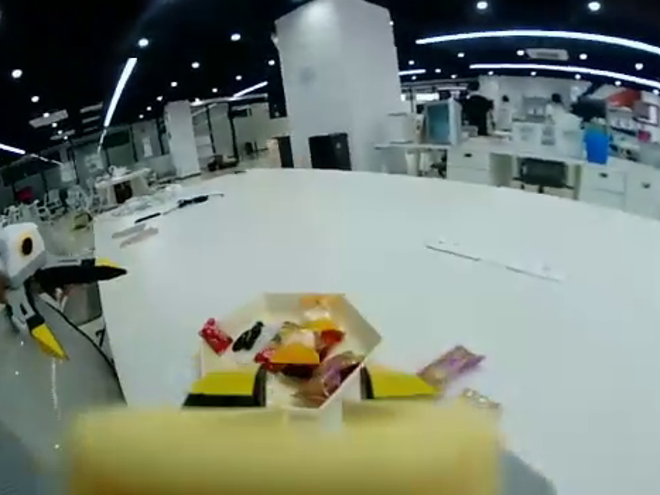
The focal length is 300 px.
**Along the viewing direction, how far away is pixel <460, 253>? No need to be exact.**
Around 54 centimetres

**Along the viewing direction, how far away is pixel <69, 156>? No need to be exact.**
Around 429 centimetres

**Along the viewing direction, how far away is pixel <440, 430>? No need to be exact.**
Around 6 centimetres

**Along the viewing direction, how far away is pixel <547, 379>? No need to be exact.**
Around 24 centimetres

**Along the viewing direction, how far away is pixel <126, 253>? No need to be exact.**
Around 72 centimetres

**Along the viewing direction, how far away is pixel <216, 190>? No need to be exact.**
Around 142 centimetres

